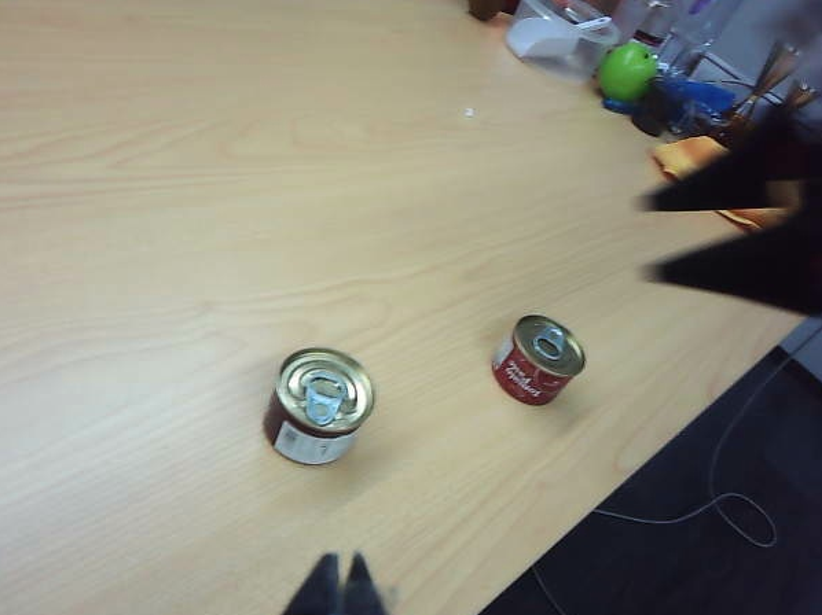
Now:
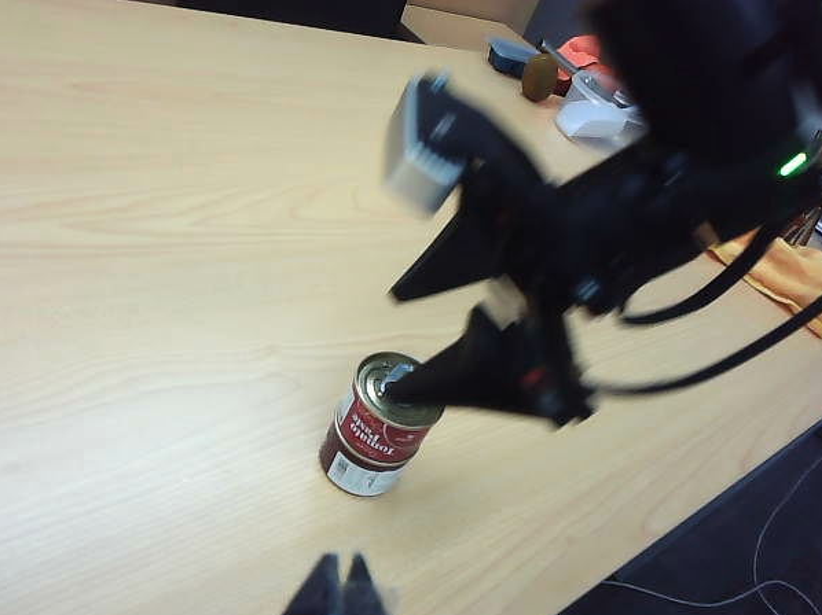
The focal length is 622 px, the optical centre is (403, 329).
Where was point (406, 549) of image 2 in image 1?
[370, 514]
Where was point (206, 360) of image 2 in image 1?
[132, 323]
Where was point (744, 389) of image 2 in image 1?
[707, 314]
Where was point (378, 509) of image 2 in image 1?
[334, 476]
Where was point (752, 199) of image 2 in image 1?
moved
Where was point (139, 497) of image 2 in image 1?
[62, 485]
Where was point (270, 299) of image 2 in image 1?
[202, 250]
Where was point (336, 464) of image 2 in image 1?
[283, 435]
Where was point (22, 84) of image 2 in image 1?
out of view
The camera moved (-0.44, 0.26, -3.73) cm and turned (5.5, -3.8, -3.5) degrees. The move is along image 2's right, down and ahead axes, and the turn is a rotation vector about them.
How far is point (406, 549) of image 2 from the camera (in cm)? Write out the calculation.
In image 1: (370, 514)
Lens distortion: small
Corrected for the turn = (370, 514) rotated by (-5.5, 3.8, 3.5) degrees = (397, 579)
Parallax in y = 579 - 549 = 30 px
Pixels from centre = 579 - 329 = 250 px
Depth = (focal length * move down - pixels from centre * move ahead) / parallax = (622 * 0.26 - 250 * (-3.73)) / 30 = (161.72 - (-932.5)) / 30 = 1094.22 / 30 = 36.5 cm
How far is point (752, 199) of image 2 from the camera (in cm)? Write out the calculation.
In image 1: it moved, so can't triangulate
Depth: about 24.0 cm
